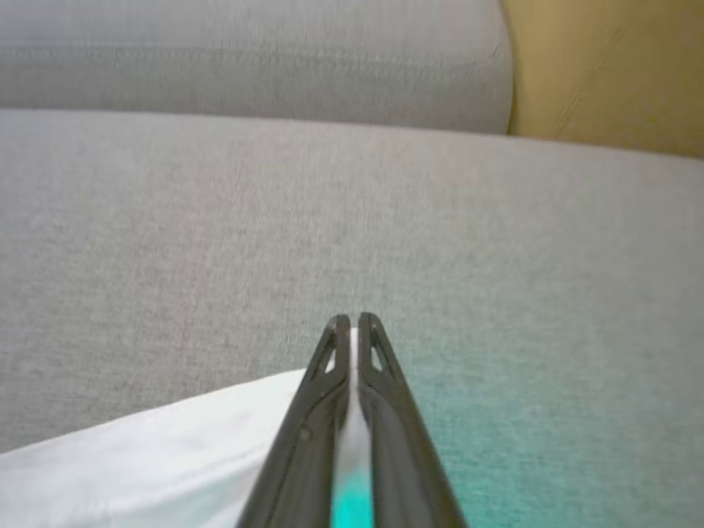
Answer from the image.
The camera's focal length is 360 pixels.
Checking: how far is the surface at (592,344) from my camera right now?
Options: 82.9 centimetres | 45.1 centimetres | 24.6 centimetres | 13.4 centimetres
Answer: 13.4 centimetres
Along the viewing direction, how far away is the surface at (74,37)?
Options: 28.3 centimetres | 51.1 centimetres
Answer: 28.3 centimetres
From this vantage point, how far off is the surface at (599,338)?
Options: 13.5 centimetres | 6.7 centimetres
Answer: 13.5 centimetres
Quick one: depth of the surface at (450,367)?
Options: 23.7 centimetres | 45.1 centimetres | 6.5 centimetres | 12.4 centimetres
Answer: 12.4 centimetres
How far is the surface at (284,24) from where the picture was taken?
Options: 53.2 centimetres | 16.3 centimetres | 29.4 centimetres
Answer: 29.4 centimetres
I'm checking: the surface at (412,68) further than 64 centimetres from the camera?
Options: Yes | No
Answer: No
